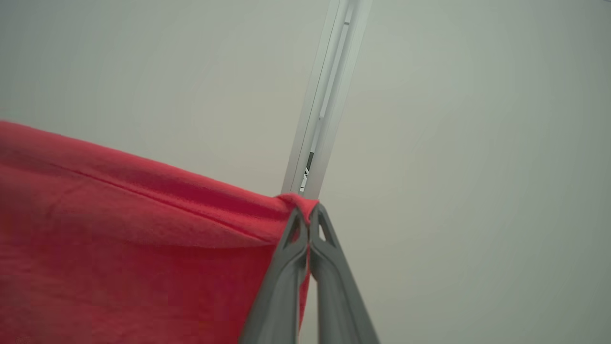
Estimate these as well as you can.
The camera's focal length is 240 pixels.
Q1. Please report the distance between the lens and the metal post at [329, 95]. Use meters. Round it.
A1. The metal post at [329, 95] sits about 0.45 meters away.

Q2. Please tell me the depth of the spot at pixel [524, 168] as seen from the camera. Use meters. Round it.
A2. I'd say 0.39 meters.

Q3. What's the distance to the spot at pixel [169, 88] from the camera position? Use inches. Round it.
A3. About 19 inches.

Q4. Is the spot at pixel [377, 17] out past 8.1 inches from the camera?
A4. yep

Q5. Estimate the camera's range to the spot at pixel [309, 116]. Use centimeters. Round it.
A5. The spot at pixel [309, 116] sits about 46 centimeters away.

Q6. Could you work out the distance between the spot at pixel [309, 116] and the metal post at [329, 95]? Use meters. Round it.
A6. The distance is about 0.05 meters.

